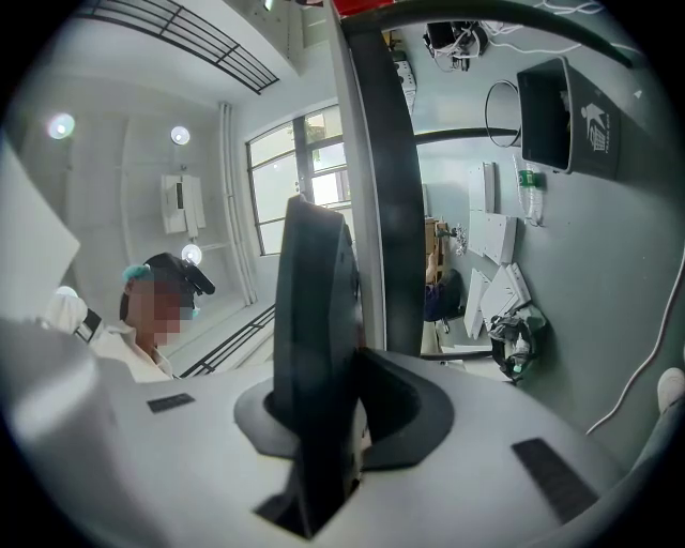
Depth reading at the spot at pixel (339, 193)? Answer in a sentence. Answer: Its depth is about 3.48 m.
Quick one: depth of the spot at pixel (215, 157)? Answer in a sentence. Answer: It's 3.21 m away.
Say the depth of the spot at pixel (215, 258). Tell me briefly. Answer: About 3.85 m from the camera.
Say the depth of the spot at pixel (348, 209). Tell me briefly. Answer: Close to 3.50 m.
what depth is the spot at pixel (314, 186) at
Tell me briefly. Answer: Maybe 3.62 m.
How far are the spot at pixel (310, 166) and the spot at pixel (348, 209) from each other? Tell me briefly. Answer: About 1.40 m, straight-line.
